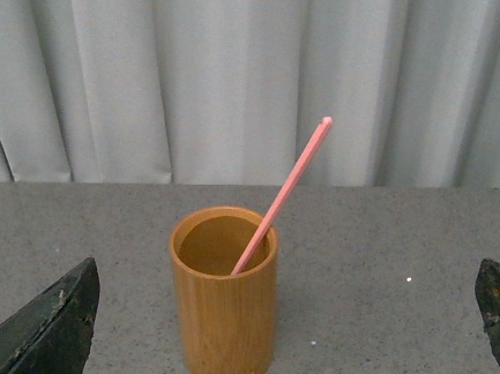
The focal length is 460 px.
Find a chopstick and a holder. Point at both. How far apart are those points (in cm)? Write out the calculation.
Chopstick: pixel (282, 196), depth ≈ 34.3 cm
Holder: pixel (225, 314), depth ≈ 33.2 cm
Difference in the image plane ≈ 9.4 cm
Depth difference = 34.3 - 33.2 = 1.1 cm
Distance = √(difference in the image plane² + depth difference²) = √(9.4² + 1.1²) = 9.5 cm
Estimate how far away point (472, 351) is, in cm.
41.0
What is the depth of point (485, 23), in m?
0.530
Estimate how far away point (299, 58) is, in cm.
57.8
